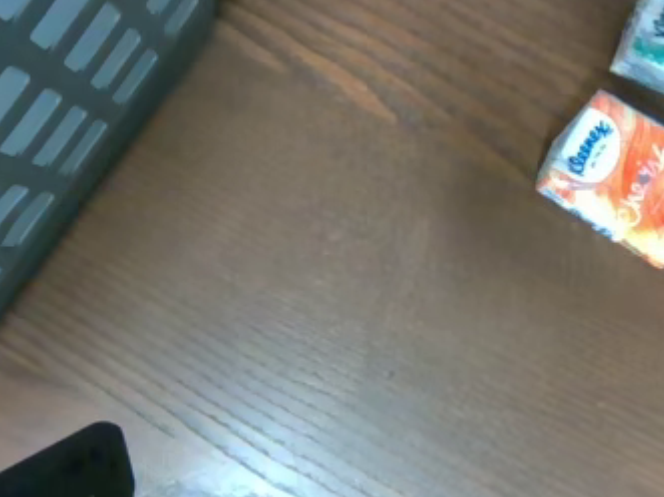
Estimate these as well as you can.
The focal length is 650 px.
Prompt: Find the distance between the spot at (520,389) and the orange tissue pack at (632,181).
A: 4.4 inches B: 8.0 inches C: 14.8 inches D: 27.2 inches
Response: A

Prompt: depth check: the spot at (37,145) vs the spot at (520,389), which is farther
A: the spot at (520,389) B: the spot at (37,145)
Response: A

Prompt: Hey, which is nearer the camera, the spot at (175,407) or the orange tissue pack at (632,181)?
A: the spot at (175,407) B: the orange tissue pack at (632,181)
Response: B

Prompt: Depth to the spot at (404,175), please.
A: 12.6 inches B: 26.9 inches
Response: A

